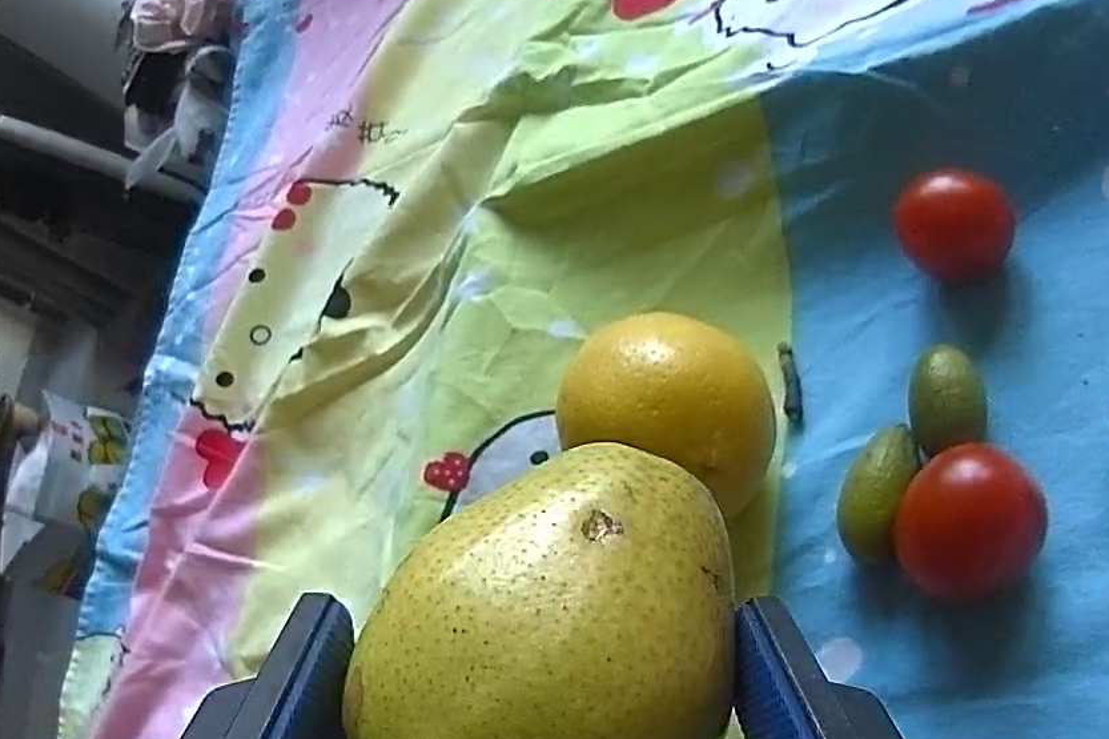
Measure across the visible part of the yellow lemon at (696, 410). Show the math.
True size ≈ 5.0 cm
Endpoints: (572, 358), (773, 443)
Size in the image = √((773 - 572)² + (443 - 358)²) = 218 px
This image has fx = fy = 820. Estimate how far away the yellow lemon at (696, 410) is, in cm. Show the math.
Distance from the camera = focal length · true size / size in the image = 820 · 5.0 / 218 = 18.8 cm
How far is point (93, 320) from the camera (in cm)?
187.4
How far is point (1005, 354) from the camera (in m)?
0.17
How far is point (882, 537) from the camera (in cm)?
16.3
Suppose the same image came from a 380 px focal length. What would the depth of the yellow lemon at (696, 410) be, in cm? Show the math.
Distance from the camera = focal length · true size / size in the image = 380 · 5.0 / 218 = 8.7 cm
